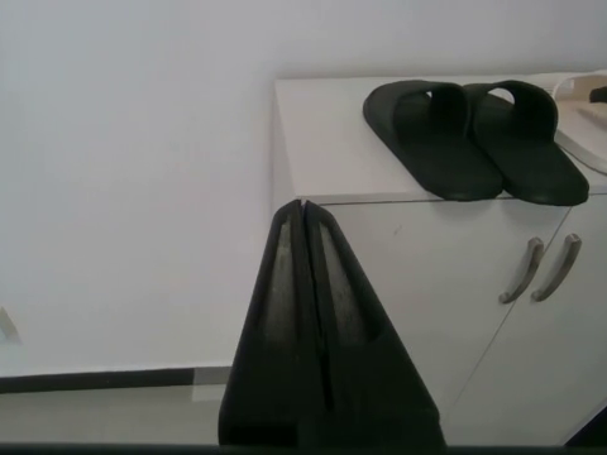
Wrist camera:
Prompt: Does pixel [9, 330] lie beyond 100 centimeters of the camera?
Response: No.

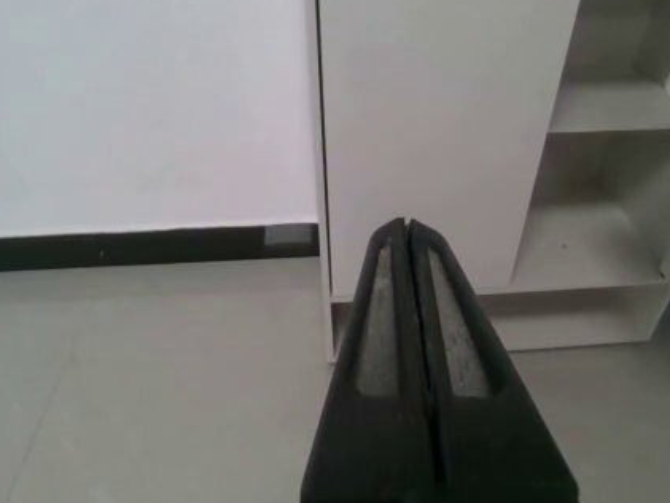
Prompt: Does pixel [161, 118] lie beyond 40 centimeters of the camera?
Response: Yes.

